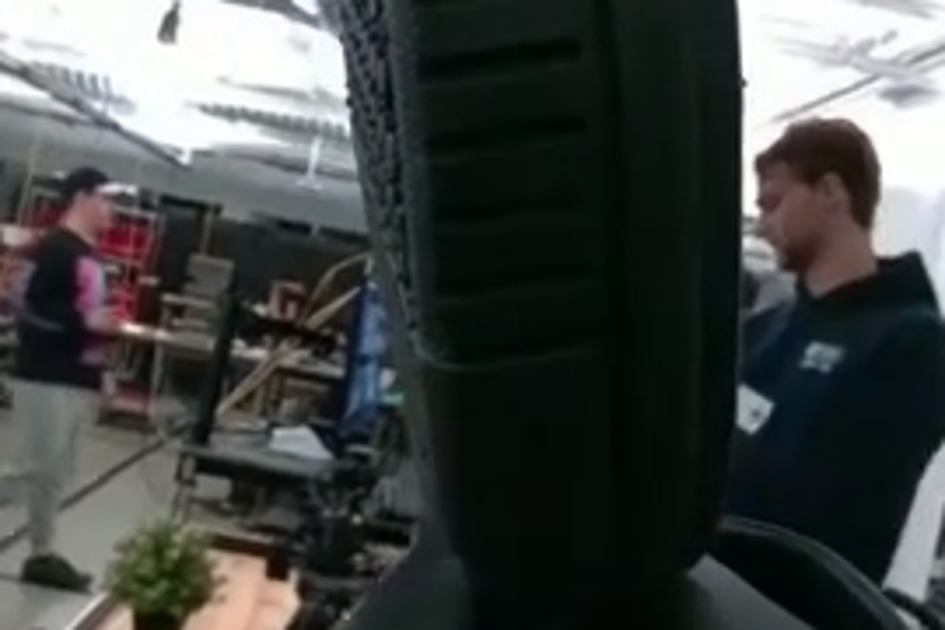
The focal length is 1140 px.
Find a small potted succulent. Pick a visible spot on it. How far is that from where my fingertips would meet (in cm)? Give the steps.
Where the fingertips would meet: pixel (575, 589), depth ≈ 11.0 cm
Small potted succulent: pixel (162, 575), depth ≈ 180.9 cm
Ahead = object depth − fingertip depth = 180.9 − 11.0 = 169.9 cm
Right of the fingertips ≈ -50.1 cm
Down from the fingertips ≈ 27.5 cm
Straight-line distance = √(ahead² + right² + down²) = √(169.9² + (-50.1)² + 27.5²) = 179.3 cm
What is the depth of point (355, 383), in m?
3.301
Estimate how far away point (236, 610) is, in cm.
201.9
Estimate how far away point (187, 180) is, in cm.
577.3
